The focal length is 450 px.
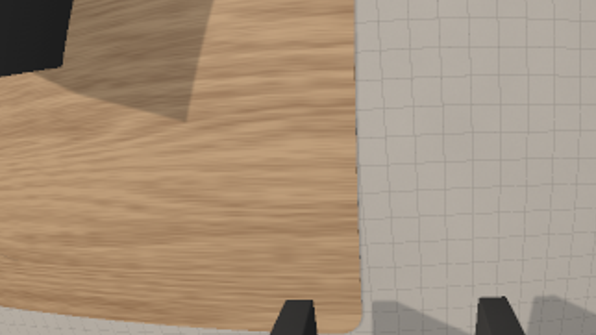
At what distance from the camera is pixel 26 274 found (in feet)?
0.591

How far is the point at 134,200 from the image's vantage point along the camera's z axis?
157 millimetres

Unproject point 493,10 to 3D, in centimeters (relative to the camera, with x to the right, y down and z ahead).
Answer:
(5.3, -4.7, 11.7)

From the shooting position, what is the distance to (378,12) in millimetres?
125

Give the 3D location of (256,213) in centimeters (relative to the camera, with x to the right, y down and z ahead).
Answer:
(-1.4, 1.5, 14.8)

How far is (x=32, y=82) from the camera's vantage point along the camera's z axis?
0.508 ft

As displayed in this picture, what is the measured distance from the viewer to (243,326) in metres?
0.161

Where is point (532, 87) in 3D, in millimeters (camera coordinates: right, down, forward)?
(67, -25, 119)

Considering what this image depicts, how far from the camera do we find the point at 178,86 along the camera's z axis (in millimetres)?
143

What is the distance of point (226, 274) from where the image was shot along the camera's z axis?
0.156 m

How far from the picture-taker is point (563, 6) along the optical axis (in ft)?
0.365

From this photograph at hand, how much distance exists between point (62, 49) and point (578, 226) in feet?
0.617

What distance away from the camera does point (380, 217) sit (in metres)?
0.139
